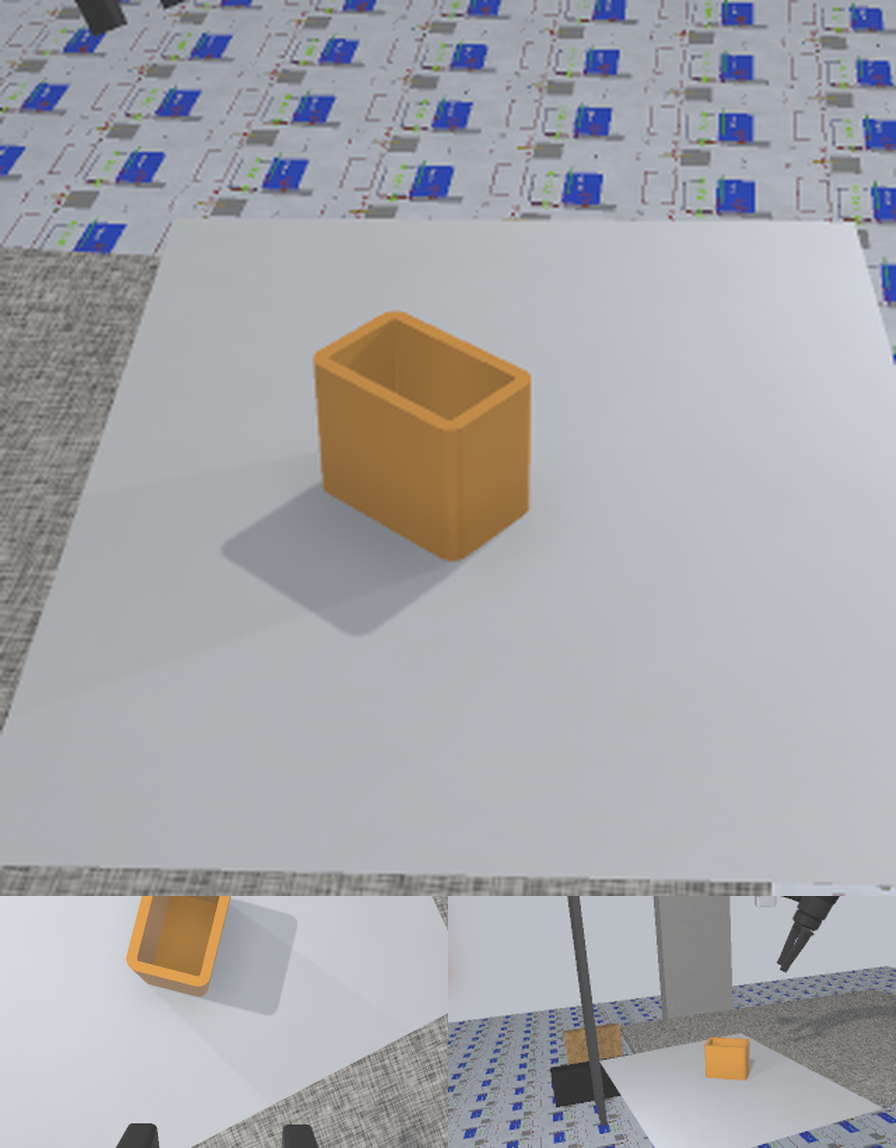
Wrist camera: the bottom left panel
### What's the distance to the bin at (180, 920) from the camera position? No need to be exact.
Around 382 mm

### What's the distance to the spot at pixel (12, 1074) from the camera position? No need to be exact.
Around 371 mm

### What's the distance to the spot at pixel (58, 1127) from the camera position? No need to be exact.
Around 372 mm

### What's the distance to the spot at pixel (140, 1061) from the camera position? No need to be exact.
Around 378 mm

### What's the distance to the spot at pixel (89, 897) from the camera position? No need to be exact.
Around 381 mm

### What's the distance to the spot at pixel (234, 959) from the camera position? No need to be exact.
Around 386 mm

